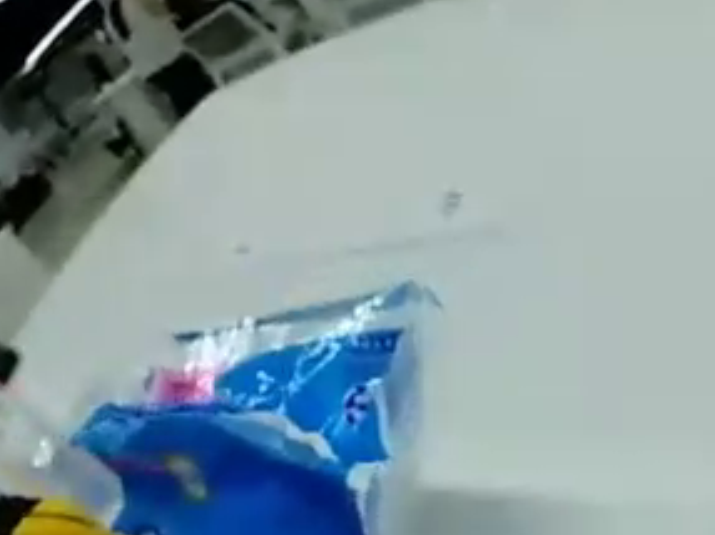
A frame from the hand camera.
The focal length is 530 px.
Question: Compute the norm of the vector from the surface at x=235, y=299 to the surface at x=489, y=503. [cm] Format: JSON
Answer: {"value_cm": 27.3}

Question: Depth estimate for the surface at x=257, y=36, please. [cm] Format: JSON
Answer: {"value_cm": 258.1}

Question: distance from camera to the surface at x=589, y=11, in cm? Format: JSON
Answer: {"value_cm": 51.0}

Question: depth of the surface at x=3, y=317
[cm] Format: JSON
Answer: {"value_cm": 174.3}

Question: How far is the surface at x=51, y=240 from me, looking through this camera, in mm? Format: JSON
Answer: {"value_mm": 4080}

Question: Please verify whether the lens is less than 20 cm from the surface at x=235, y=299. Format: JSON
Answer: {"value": false}

